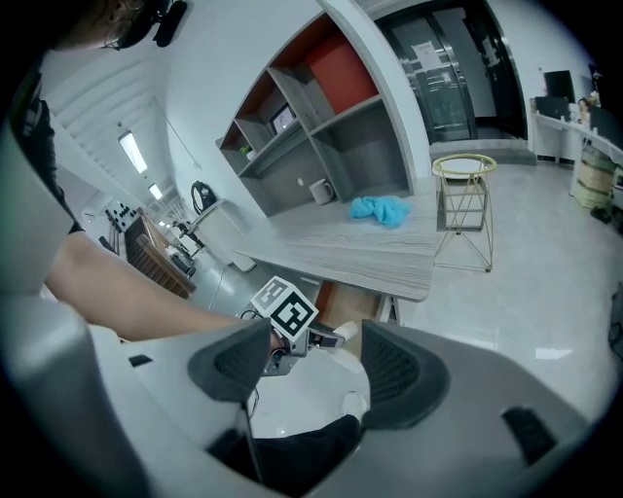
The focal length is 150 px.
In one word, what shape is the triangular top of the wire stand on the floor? Round
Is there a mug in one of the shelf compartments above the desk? Yes, there is.
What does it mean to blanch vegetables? Boil briefly, then cool in ice water
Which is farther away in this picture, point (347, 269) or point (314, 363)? point (314, 363)
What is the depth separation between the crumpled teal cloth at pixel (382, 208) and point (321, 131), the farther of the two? 10.4 centimetres
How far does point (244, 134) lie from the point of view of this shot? 53.7 centimetres
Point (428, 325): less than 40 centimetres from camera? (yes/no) no
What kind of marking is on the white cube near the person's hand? Black-and-white square marker codes
